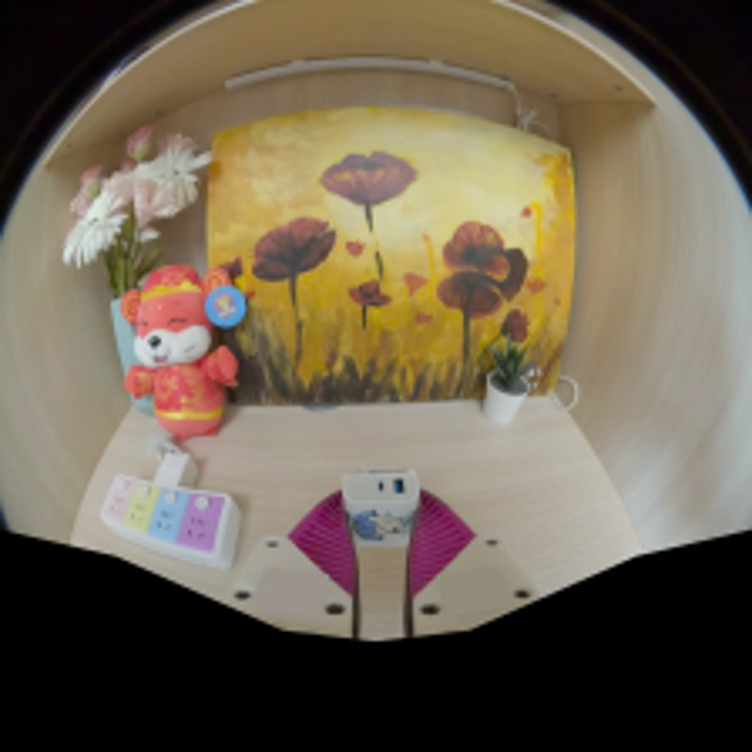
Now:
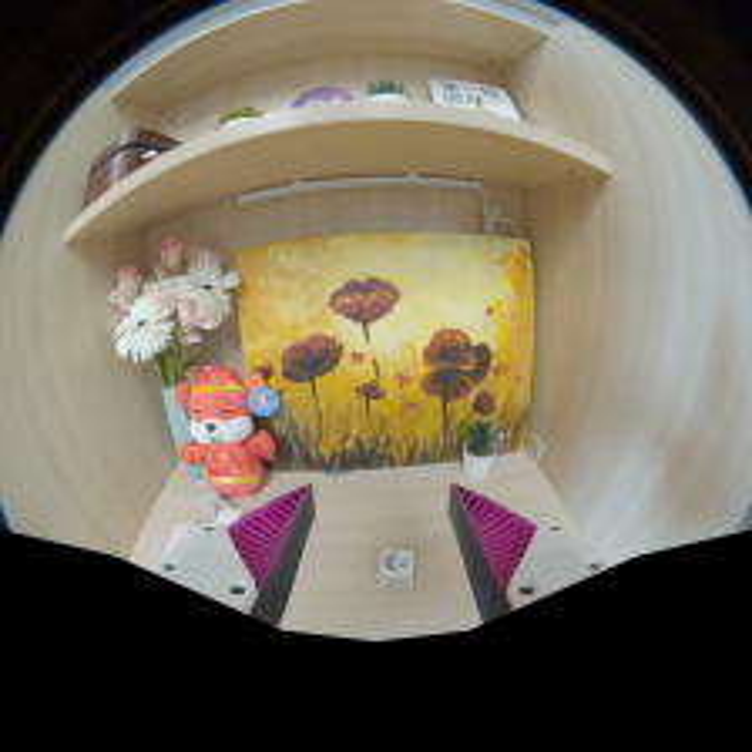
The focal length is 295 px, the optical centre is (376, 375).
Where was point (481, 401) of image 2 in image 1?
[512, 322]
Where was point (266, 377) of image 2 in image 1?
[233, 276]
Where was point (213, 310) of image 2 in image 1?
[173, 192]
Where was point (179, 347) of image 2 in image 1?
[134, 247]
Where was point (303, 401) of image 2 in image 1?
[279, 307]
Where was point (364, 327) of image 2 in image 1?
[366, 210]
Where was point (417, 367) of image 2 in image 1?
[435, 267]
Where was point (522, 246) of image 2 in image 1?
[562, 153]
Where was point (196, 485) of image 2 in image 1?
[146, 424]
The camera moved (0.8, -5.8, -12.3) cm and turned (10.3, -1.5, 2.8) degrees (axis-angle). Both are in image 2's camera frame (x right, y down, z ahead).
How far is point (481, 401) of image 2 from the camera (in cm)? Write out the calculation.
In image 1: (512, 322)
Lens distortion: too large to triangulate
Depth: about 49.0 cm
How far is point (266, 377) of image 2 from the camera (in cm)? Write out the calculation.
In image 1: (233, 276)
Lens distortion: too large to triangulate
Depth: about 46.5 cm
